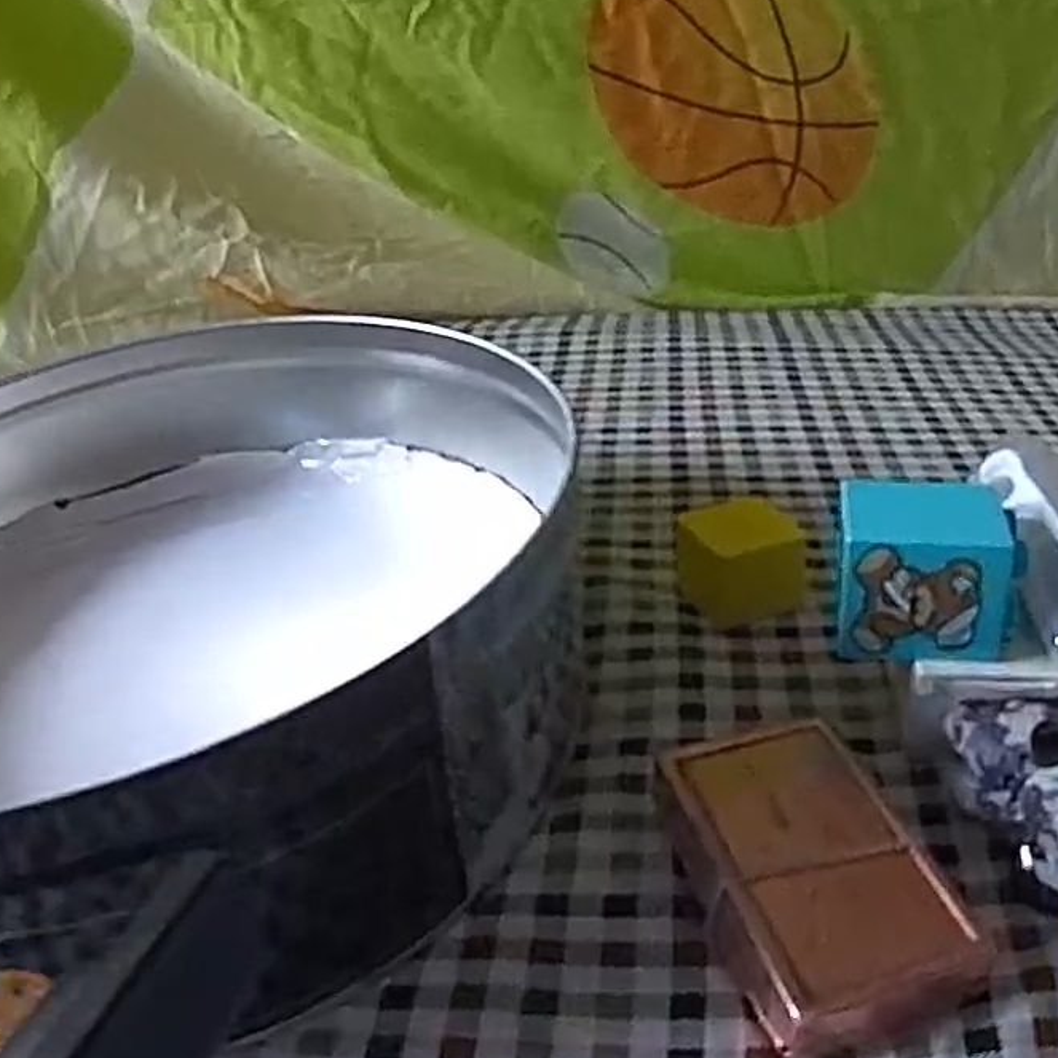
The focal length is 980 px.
Which side should I shove the small yellow cube seen at (x=739, y=554) from, left or right, so it slides out of the frame across the closer side edge?
Options: right | left
Answer: left
Suppose two grippers wait at opposite side edges of the image. Which one, left or right, has the shorter reach to the box seen at (x=926, y=562)?
Options: right | left
Answer: right
Turned upside down by a half turn, would the image show the small yellow cube seen at (x=739, y=554) in its left half?
Options: no | yes
Answer: yes
